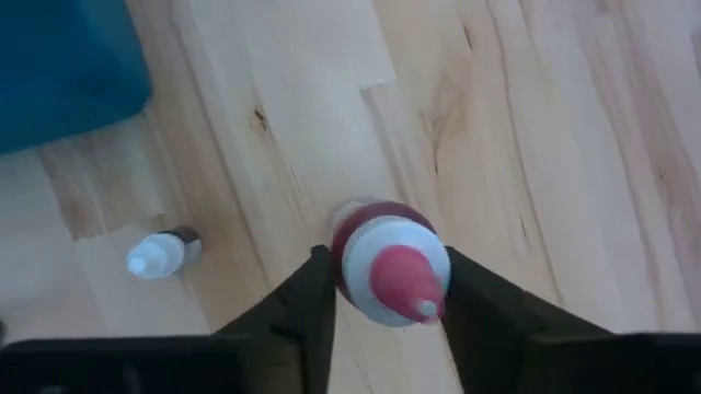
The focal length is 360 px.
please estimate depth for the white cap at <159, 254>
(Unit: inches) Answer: From the lens, the white cap at <159, 254> is about 5.3 inches away.
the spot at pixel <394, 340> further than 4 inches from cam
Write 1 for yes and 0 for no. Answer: 1
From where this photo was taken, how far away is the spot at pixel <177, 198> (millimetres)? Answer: The distance between the lens and the spot at pixel <177, 198> is 173 millimetres.
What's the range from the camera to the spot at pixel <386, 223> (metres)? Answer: The spot at pixel <386, 223> is at a depth of 0.090 metres.
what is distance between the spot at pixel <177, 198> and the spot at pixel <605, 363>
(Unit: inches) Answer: The spot at pixel <177, 198> and the spot at pixel <605, 363> sit about 6.9 inches from each other.
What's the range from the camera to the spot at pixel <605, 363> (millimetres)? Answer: The spot at pixel <605, 363> sits 43 millimetres from the camera.
